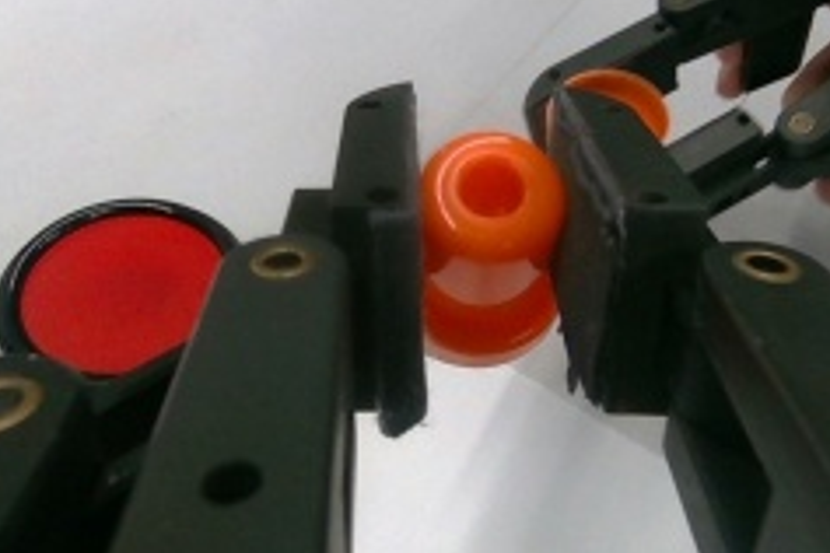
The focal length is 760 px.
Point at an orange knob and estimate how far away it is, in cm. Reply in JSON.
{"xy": [488, 180], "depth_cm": 10.4}
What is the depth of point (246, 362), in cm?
6.3
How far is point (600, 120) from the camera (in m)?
0.100
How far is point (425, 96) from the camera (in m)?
0.309
